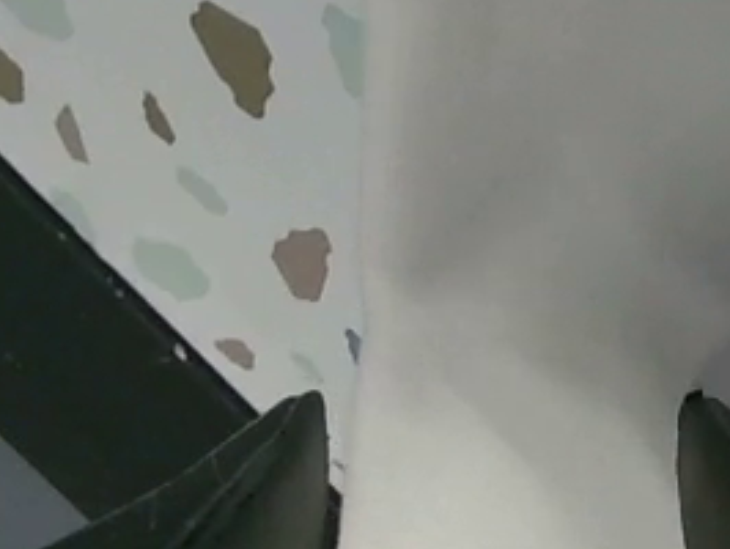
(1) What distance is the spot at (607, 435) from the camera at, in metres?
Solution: 0.175
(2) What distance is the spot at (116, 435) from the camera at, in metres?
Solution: 0.285
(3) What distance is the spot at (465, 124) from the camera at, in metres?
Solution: 0.153
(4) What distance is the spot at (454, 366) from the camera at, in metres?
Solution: 0.186
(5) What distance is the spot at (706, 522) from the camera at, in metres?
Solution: 0.123
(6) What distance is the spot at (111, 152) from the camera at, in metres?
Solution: 0.213
